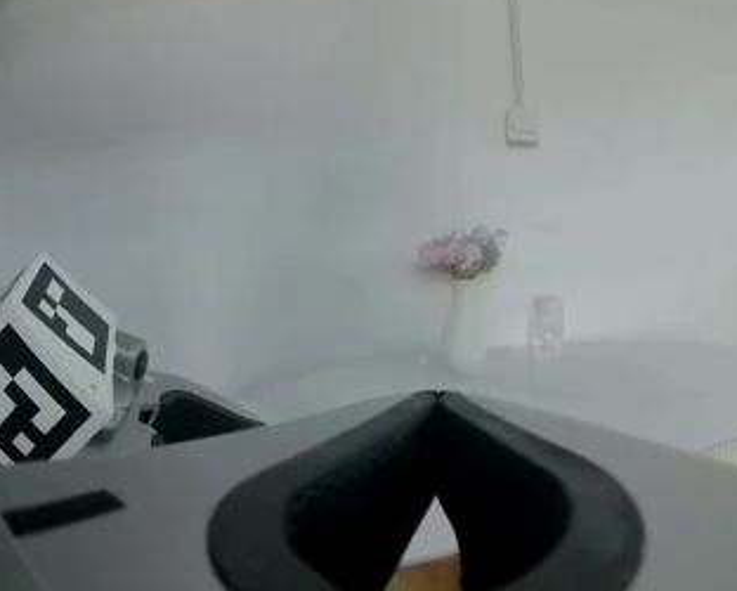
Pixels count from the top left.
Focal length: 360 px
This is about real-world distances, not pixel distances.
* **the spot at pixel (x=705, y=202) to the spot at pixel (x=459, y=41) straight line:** 89 centimetres
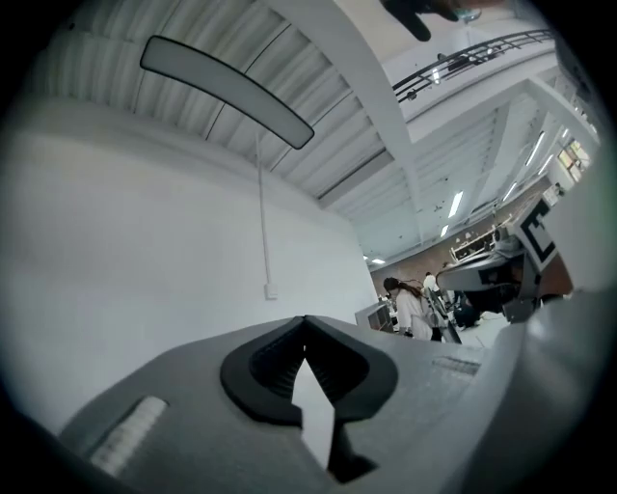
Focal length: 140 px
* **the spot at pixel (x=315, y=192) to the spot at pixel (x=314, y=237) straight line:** 78 centimetres
